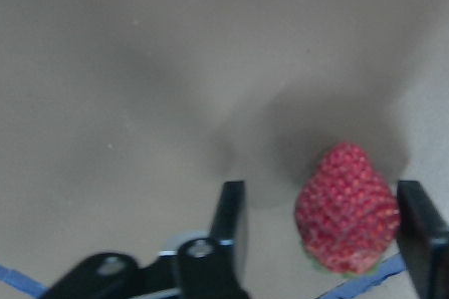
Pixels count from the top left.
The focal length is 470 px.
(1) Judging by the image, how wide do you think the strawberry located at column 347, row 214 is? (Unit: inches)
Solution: I'd put it at 1.2 inches.
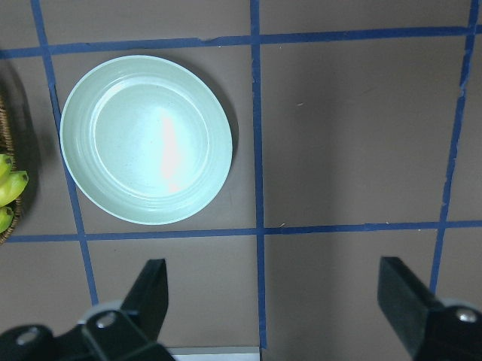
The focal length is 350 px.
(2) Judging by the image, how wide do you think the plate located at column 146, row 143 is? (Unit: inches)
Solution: I'd put it at 7.8 inches.
